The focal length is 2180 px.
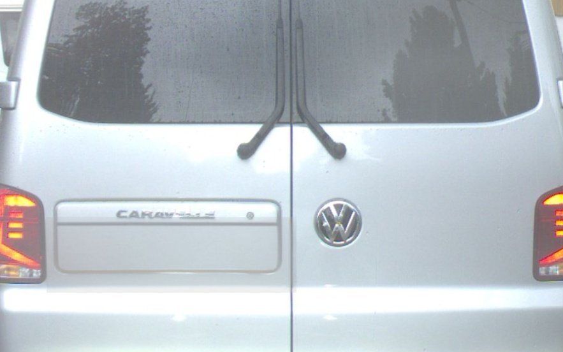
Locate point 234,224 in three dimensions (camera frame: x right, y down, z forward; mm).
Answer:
(-133, 137, 6203)

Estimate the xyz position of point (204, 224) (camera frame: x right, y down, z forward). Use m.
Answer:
(-0.22, 0.14, 6.24)

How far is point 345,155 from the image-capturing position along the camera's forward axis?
6229 mm

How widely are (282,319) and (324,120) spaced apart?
579 mm

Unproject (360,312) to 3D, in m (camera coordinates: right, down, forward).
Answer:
(0.22, 0.39, 6.24)

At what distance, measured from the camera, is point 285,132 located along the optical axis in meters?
6.32

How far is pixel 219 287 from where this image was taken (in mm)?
6237

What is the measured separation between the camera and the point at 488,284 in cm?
626

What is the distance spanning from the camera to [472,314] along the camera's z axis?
626 centimetres

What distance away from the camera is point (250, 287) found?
6.22m

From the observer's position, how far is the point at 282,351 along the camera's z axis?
6236 mm

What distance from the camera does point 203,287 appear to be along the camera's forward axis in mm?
6239

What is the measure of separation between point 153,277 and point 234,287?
0.78ft

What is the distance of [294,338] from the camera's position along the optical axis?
629cm
